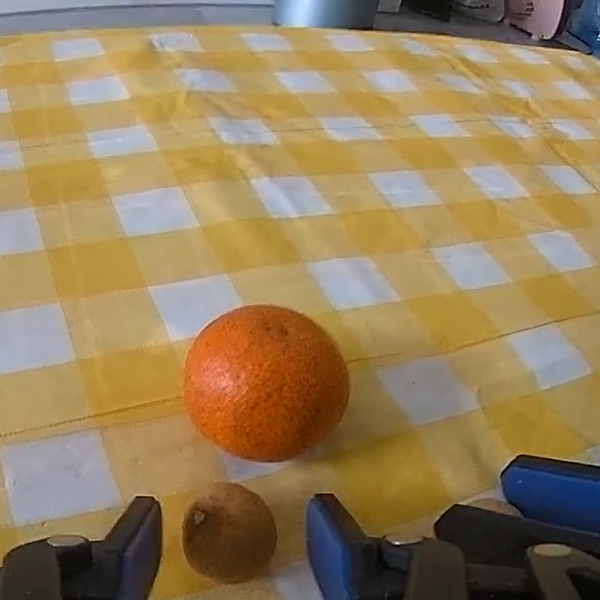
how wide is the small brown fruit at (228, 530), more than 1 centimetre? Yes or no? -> Yes.
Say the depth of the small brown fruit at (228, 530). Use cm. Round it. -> 17 centimetres.
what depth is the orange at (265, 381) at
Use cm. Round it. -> 18 centimetres.
